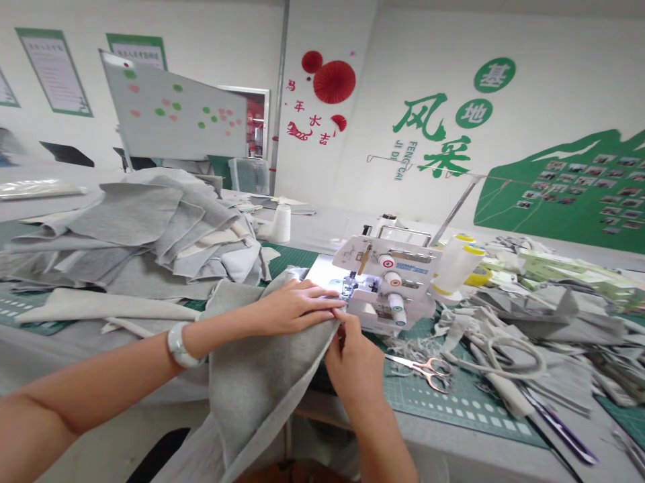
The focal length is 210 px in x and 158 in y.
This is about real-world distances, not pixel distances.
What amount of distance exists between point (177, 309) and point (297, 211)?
83.9 centimetres

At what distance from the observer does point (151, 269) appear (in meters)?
0.466

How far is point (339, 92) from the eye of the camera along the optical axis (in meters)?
2.178

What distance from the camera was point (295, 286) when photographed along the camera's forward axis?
0.323 metres

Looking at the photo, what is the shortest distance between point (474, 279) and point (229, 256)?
749 millimetres

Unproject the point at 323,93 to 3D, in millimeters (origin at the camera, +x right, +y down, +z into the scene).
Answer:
(12, -2062, 2175)

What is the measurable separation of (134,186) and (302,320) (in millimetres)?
511

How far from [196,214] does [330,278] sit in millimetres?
364

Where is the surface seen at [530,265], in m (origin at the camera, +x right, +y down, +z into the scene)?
(0.748, 0.112, 0.746)

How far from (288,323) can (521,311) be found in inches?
21.19

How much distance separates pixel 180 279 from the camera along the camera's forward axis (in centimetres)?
46.3

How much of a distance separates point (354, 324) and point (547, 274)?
2.692ft

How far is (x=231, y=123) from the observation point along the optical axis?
2.571 m

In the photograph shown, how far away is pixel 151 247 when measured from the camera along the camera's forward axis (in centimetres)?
45.3

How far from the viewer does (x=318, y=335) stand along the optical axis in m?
0.295

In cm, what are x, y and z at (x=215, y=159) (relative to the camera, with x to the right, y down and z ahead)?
(-137.3, -138.9, 265.4)

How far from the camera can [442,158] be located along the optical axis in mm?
2764

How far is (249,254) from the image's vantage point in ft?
1.812
